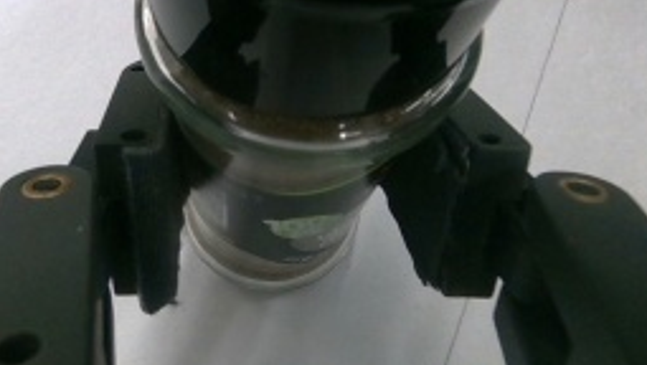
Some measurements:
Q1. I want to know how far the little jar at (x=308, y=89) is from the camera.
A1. 56 millimetres

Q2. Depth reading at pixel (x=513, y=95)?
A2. 161 millimetres

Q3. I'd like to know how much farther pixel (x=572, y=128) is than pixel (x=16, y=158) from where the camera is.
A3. 27 millimetres

